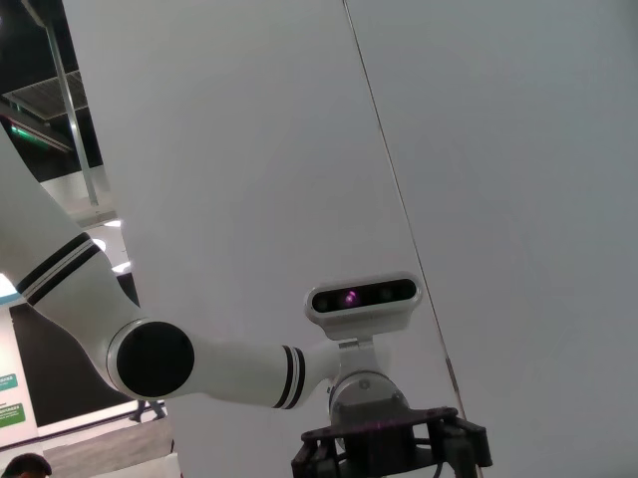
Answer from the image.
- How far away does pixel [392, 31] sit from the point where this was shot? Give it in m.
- ~0.799 m.
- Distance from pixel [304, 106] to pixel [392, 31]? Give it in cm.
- ~15.1 cm.
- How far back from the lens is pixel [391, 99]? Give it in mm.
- ~793 mm.
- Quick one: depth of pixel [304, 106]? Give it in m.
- ~0.801 m.
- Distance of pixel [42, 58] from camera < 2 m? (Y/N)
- N.
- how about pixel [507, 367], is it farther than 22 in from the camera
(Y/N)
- Y.
